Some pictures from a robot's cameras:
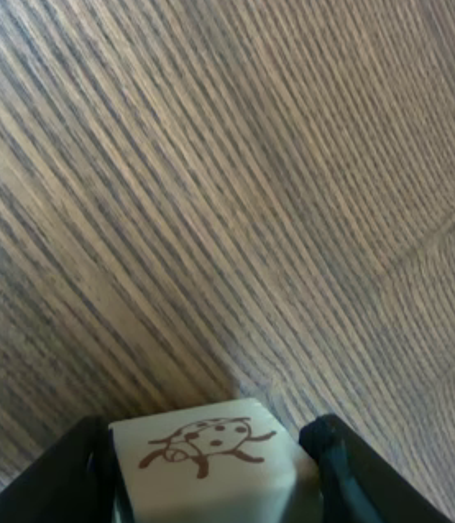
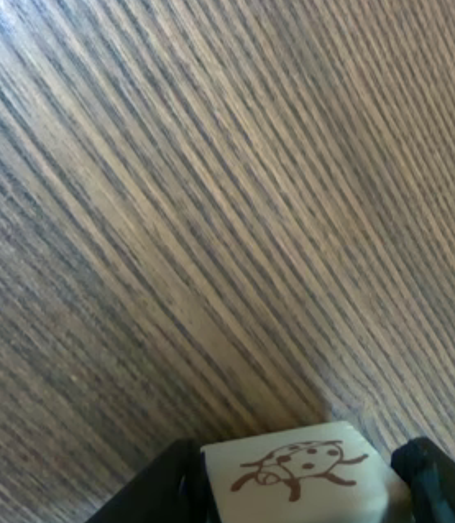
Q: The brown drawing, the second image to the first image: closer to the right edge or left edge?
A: left edge
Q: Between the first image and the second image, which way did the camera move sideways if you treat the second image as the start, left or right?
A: right
